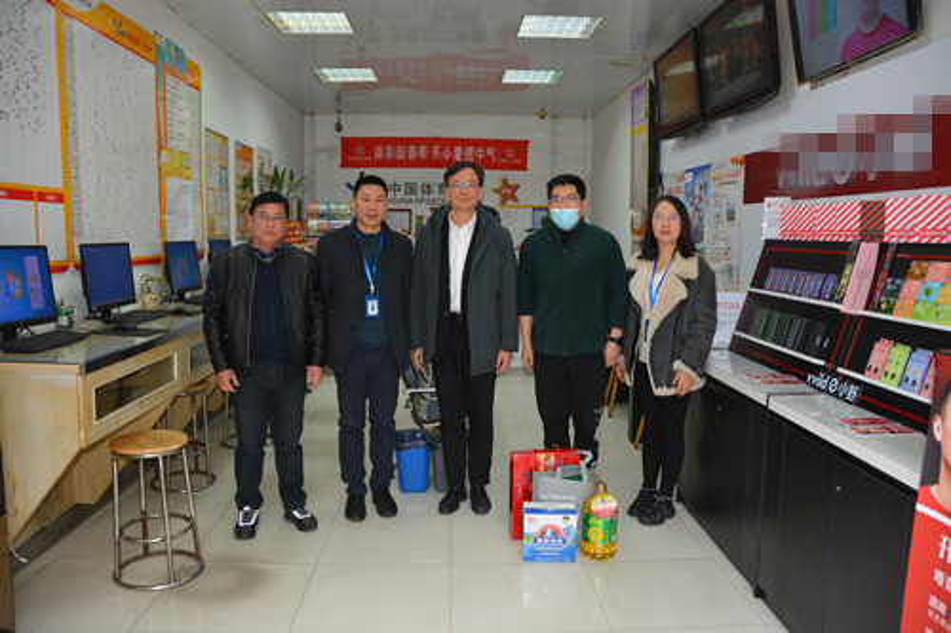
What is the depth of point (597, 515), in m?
3.222
